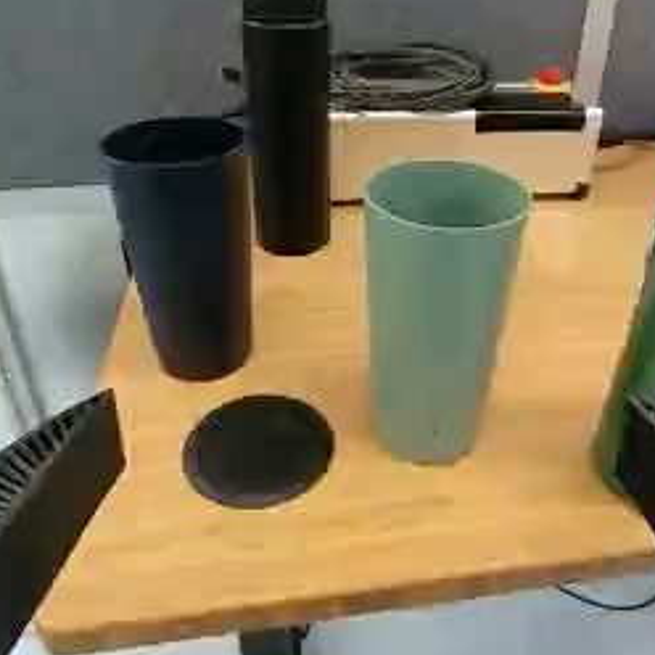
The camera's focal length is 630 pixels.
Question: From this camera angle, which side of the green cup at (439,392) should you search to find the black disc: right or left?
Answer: left

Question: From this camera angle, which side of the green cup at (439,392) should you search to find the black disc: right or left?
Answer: left

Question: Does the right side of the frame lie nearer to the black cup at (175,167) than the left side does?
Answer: no

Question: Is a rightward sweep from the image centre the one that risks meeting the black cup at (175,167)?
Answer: no

